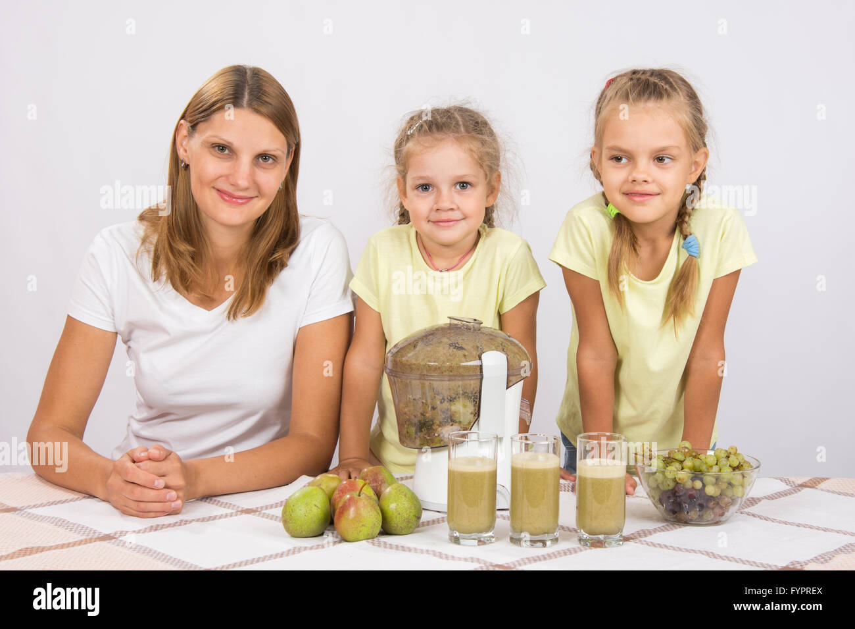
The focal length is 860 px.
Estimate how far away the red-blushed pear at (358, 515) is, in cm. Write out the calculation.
Edge pixels: (358, 480), (358, 541)
Actual span ≈ 10.0 cm
Span in pixels = 541 - 480 = 61 px
Depth = focal length * actual span / span in pixels = 860 * 10.0 / 61 = 141.0 cm
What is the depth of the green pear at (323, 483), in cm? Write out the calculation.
Edge pixels: (312, 479), (333, 494)
Actual span ≈ 4.6 cm
Span in pixels = sqrt((333 - 312)^2 + (494 - 479)^2) = 26 px
Depth = focal length * actual span / span in pixels = 860 * 4.6 / 26 = 152.2 cm
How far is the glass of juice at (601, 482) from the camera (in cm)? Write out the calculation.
Edge pixels: (602, 432), (599, 547)
Actual span ≈ 18.4 cm
Span in pixels = sqrt((602 - 599)^2 + (547 - 432)^2) = 115 px
Depth = focal length * actual span / span in pixels = 860 * 18.4 / 115 = 137.6 cm
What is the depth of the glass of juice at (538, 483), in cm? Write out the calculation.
Edge pixels: (537, 434), (534, 547)
Actual span ≈ 18.1 cm
Span in pixels = sqrt((537 - 534)^2 + (547 - 434)^2) = 113 px
Depth = focal length * actual span / span in pixels = 860 * 18.1 / 113 = 137.8 cm
